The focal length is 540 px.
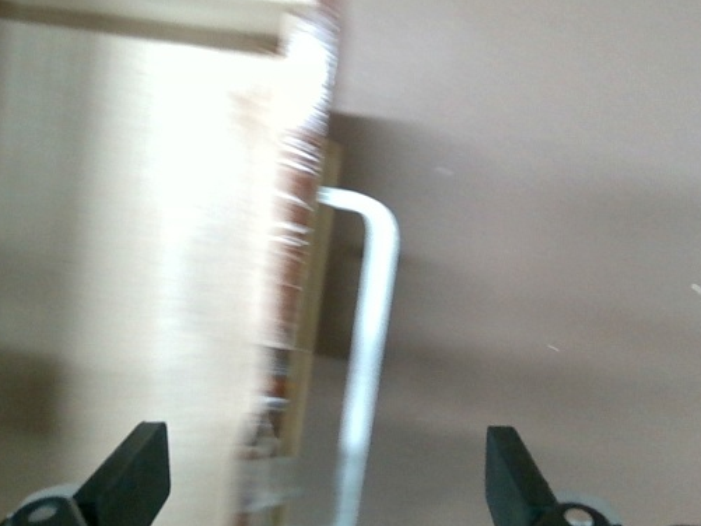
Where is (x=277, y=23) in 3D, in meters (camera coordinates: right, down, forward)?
(-0.030, -0.099, 0.219)

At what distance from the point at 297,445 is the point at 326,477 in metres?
0.032

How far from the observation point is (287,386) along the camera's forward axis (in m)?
0.217

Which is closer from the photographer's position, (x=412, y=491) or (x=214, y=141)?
(x=214, y=141)

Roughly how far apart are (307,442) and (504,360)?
0.152 meters

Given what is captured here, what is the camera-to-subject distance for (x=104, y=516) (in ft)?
0.388

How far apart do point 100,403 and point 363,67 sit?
25.8 centimetres

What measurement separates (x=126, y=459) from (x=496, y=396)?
0.295m

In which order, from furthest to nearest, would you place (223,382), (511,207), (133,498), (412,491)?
(412,491), (511,207), (223,382), (133,498)

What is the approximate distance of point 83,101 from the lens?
0.243 m

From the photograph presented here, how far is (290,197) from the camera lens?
20.0 cm

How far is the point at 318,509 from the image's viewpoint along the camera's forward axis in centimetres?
39.8

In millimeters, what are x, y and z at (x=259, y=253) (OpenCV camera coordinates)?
(-44, -5, 263)

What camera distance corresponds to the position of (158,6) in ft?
0.723

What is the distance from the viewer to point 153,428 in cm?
14.6

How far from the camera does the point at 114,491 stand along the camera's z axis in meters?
0.121

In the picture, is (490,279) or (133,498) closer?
(133,498)
